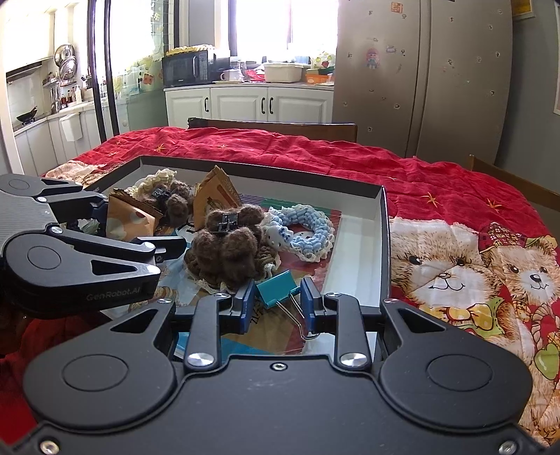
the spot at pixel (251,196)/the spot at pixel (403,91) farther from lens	The spot at pixel (403,91)
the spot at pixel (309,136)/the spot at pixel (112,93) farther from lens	The spot at pixel (112,93)
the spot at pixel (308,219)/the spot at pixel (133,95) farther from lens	The spot at pixel (133,95)
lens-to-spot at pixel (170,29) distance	170.5 cm
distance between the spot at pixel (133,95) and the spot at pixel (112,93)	30.6 cm
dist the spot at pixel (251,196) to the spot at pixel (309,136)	38.4 cm
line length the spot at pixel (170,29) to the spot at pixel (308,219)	245.3 cm
